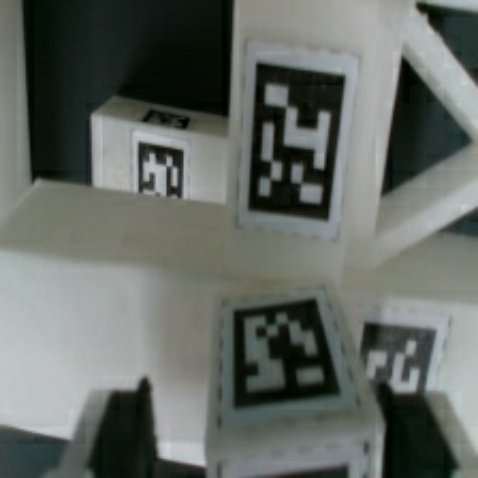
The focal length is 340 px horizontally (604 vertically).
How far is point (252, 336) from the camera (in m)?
0.076
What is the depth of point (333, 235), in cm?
8.6
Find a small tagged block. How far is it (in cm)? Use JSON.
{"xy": [291, 395], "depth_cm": 6.5}
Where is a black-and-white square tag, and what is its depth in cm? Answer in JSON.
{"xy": [297, 101], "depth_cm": 7.8}
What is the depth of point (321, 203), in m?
0.084
